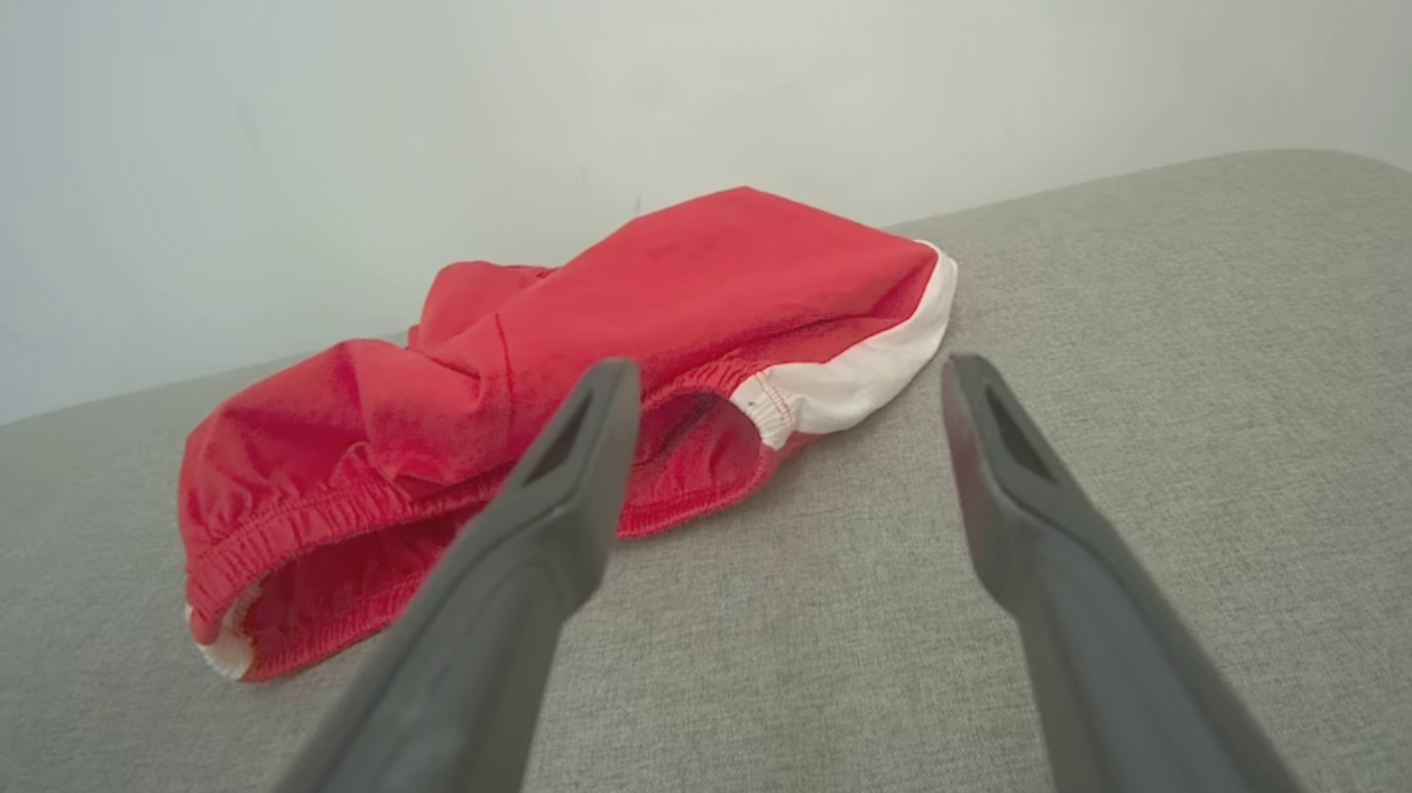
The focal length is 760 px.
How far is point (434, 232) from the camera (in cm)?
62.7
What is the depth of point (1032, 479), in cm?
8.8
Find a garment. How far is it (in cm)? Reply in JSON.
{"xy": [776, 306], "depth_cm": 27.5}
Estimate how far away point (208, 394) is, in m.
0.455
